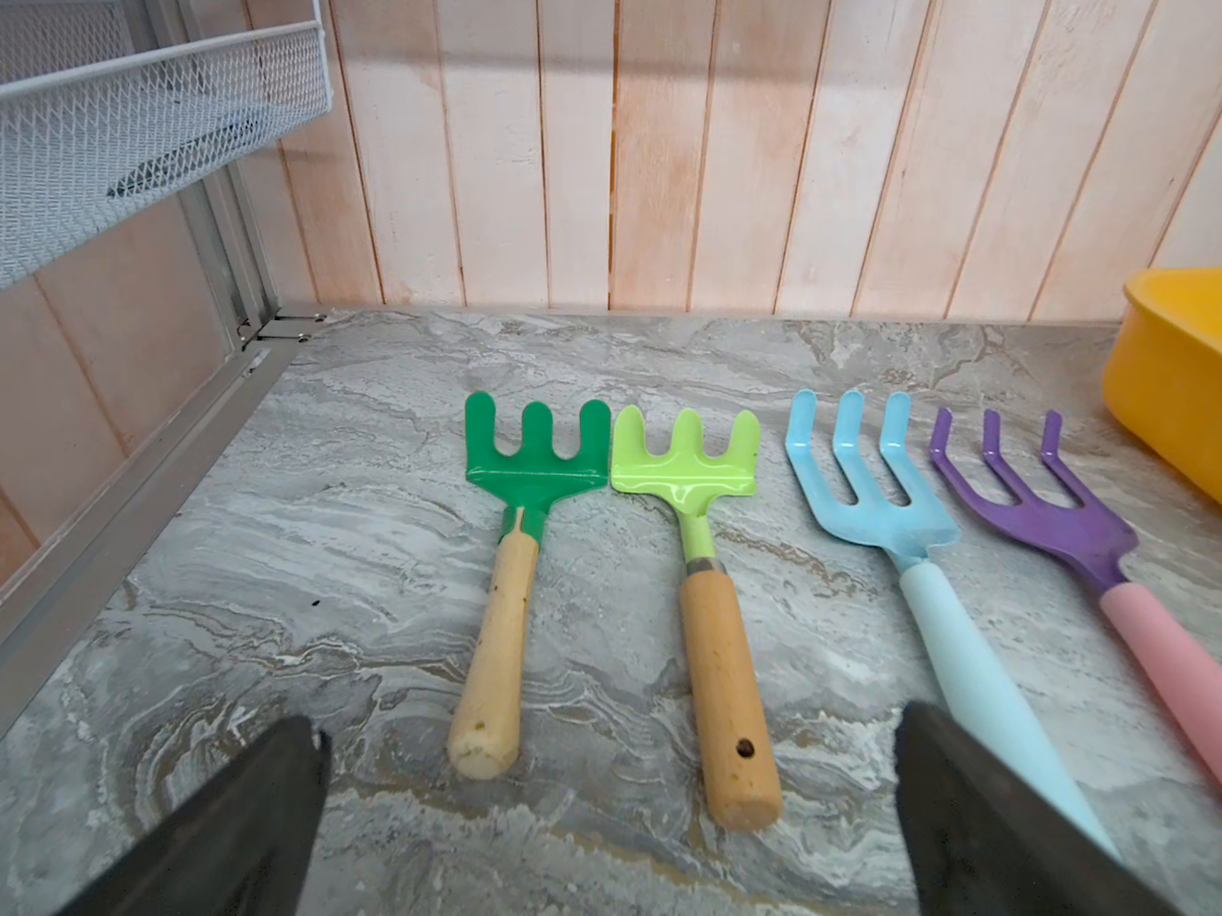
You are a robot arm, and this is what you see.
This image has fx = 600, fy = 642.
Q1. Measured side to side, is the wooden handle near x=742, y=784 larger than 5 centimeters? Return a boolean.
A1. False

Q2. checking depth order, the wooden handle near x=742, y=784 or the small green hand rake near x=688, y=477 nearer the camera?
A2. The wooden handle

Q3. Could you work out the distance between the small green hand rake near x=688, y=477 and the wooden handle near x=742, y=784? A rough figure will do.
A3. 14 centimeters

